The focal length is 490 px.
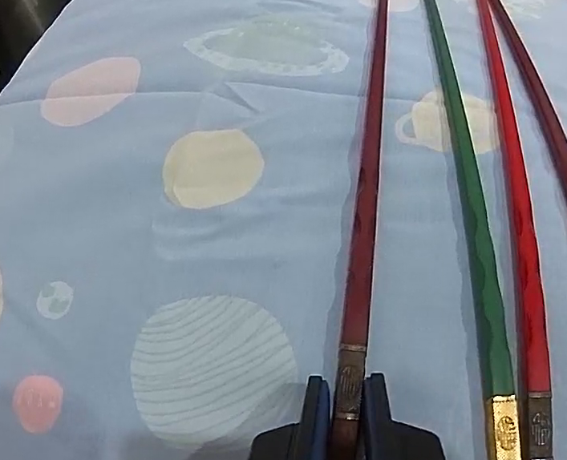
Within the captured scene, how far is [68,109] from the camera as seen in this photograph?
0.651 feet

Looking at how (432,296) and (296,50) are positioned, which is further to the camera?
(296,50)

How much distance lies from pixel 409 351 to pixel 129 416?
0.080 m

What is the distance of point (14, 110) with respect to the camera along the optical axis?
20.7 cm

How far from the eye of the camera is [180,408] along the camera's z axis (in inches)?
4.99

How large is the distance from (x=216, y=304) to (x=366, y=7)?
0.154m

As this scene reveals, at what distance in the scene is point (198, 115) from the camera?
7.24 inches

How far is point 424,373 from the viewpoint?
123 millimetres

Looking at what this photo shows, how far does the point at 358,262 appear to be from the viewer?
0.466 ft

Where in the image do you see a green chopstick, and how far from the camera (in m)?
[465,191], 0.152 m

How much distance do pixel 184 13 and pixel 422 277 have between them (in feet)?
0.572

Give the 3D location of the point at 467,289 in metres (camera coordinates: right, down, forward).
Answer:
(0.053, 0.017, 0.134)

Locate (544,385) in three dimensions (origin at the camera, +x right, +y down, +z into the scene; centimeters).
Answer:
(6.9, 4.1, 11.4)

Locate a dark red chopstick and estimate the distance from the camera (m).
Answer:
(366, 191), 0.155 m

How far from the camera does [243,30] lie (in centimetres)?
21.0

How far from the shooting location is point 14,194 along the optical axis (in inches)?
6.99

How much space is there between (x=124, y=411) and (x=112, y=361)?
16mm

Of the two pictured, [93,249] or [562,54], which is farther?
[562,54]

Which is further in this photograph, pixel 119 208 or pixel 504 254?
pixel 119 208
